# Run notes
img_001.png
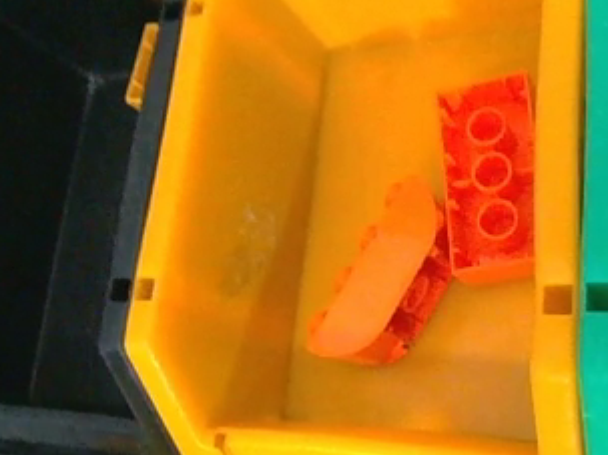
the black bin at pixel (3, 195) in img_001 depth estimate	0.33 m
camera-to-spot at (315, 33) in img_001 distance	0.30 m
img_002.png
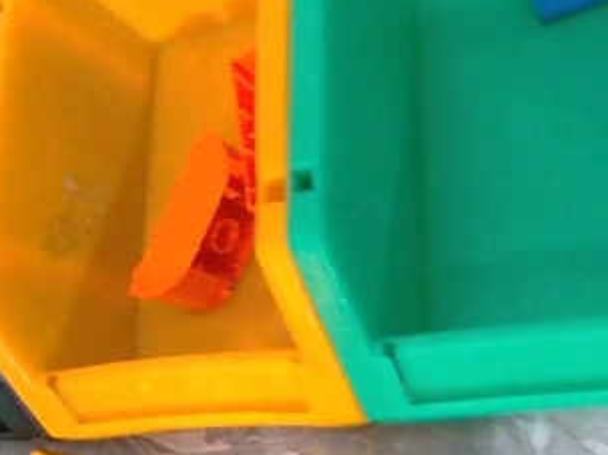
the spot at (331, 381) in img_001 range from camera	0.27 m
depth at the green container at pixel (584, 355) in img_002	0.19 m
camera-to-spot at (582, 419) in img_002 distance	0.23 m
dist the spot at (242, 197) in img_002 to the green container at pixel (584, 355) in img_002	0.14 m
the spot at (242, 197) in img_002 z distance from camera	0.28 m
